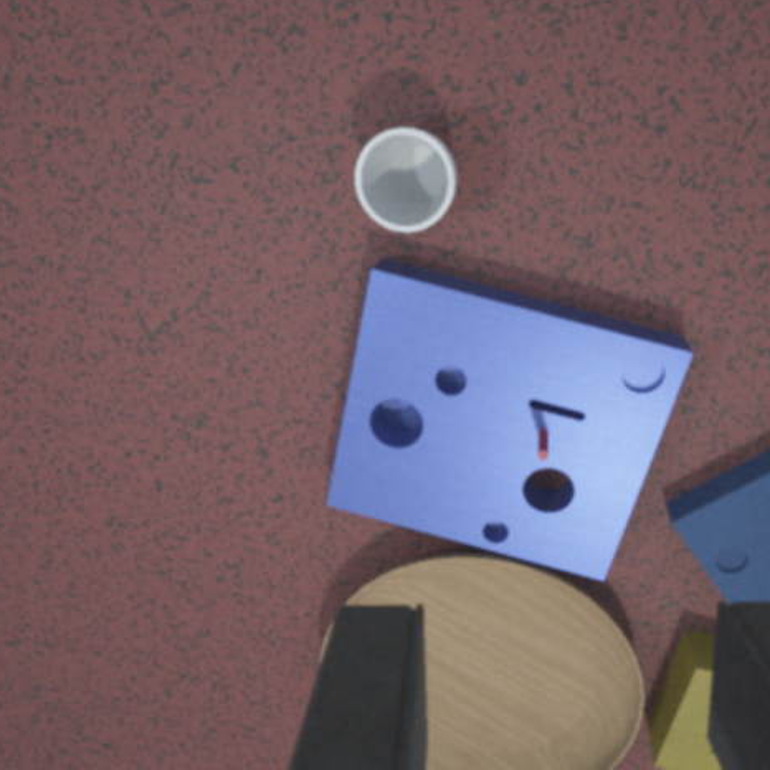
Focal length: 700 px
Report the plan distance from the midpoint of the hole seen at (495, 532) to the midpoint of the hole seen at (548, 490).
0.04m
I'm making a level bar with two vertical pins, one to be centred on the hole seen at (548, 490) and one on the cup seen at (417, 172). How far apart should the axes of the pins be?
0.19m
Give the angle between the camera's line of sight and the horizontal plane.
64 degrees
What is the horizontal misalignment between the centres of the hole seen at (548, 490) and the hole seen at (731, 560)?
0.12m
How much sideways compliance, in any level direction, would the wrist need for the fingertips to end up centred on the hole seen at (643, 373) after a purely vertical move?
0.08m
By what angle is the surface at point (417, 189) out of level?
0 degrees
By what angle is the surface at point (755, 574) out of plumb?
90 degrees
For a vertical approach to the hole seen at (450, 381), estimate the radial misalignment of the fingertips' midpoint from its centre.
0.09m
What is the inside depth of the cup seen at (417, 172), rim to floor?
0.04m
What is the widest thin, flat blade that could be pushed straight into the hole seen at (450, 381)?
0.02m
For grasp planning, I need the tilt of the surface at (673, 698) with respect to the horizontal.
89 degrees
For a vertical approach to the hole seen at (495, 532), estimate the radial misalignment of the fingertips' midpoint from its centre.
0.17m
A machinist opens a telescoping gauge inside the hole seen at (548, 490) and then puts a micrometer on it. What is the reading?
0.03m
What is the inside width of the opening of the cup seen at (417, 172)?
0.04m
